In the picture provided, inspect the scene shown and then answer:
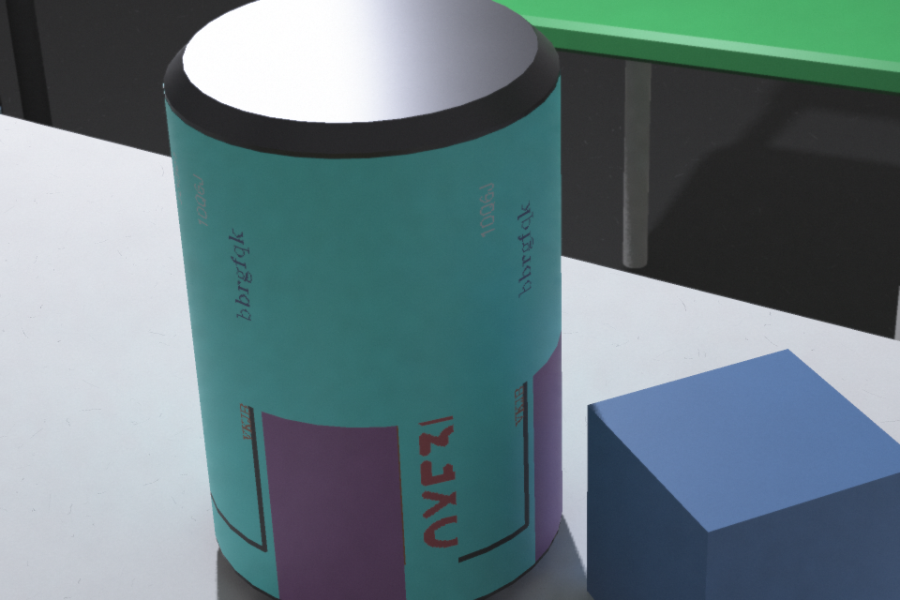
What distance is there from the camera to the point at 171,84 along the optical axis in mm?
357

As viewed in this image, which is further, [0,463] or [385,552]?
[0,463]

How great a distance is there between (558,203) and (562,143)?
2191mm

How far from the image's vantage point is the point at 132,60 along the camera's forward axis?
9.315 feet

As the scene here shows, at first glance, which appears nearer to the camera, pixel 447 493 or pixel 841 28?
pixel 447 493

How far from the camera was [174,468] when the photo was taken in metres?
0.439

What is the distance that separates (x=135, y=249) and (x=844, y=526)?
24.3 centimetres

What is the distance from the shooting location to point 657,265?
226.0 centimetres

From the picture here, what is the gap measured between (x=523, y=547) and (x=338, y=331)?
0.069 meters

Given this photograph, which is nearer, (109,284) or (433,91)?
(433,91)

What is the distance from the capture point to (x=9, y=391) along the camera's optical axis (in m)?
0.469

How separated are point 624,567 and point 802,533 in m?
0.041

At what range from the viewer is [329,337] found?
352 mm

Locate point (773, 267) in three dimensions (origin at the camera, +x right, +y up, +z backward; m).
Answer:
(0.374, 0.037, -2.248)

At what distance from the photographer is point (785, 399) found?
373 mm

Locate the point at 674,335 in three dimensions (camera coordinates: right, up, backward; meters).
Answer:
(0.055, -0.009, -0.481)

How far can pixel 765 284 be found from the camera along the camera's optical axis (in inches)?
87.19

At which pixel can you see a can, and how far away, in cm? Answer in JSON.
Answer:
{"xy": [374, 292], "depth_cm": 34.6}
